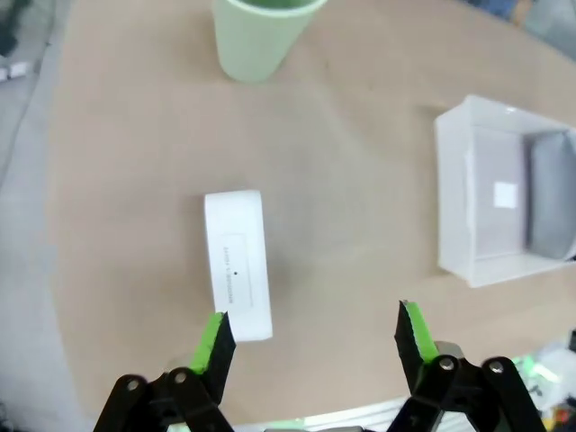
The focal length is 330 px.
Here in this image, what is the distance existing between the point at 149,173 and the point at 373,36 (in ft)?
1.036

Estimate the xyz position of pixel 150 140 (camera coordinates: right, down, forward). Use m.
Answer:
(-0.146, -0.085, 0.316)

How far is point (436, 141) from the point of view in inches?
15.04

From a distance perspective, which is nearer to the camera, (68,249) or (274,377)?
(68,249)

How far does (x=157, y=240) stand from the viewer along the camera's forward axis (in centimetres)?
32.4

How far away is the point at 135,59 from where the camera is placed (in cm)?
30.6

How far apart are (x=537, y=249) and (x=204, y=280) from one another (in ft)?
1.577

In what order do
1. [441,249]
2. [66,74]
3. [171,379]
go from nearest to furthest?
[171,379] < [66,74] < [441,249]

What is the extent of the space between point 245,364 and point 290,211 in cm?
18.3

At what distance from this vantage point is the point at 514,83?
0.413m

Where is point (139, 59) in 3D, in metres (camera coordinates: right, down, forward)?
(-0.168, -0.180, 0.307)

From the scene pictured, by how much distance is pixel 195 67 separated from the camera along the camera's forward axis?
1.051 feet

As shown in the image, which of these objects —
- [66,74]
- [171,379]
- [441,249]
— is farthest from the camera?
[441,249]

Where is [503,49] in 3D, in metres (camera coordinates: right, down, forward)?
(0.360, -0.290, 0.409)

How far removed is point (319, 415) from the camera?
0.374m

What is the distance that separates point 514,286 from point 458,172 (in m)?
0.246

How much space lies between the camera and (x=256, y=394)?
356mm

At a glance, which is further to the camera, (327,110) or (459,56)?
(459,56)

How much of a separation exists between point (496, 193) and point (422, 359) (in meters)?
0.407

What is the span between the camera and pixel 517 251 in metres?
0.419

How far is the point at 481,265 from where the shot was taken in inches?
15.22

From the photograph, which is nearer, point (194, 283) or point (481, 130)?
point (194, 283)

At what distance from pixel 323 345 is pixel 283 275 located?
100 mm
